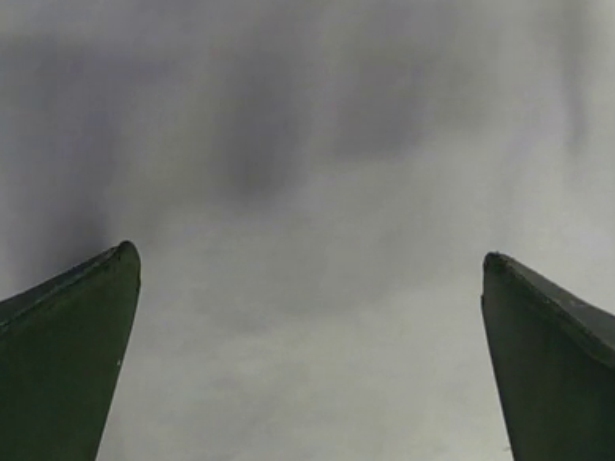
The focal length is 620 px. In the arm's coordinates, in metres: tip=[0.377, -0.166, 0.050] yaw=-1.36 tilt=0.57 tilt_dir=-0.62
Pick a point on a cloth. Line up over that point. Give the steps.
Cloth: pixel (329, 56)
Where the gripper would land: (259, 194)
Error right in the image ≈ 0.021 m
Error up in the image ≈ 0.040 m
Image right, in the arm's axes = (cos(yaw), sin(yaw)) = (cos(-1.36), sin(-1.36)) = (0.209, -0.978)
Image up, in the arm's axes = (-sin(yaw), cos(yaw)) = (0.978, 0.209)
Move = error right × image right + error up × image up = 0.021 × (0.209, -0.978) + 0.040 × (0.978, 0.209) = (0.044, -0.012) m
New position = tip + move = (0.377, -0.166) + (0.044, -0.012) = (0.421, -0.178) m
Distance to move = √(0.044² + (-0.012)²) = 0.046 m
Lined up to begin with (within 0.02 m)? 0.046 ≥ 0.02, so no
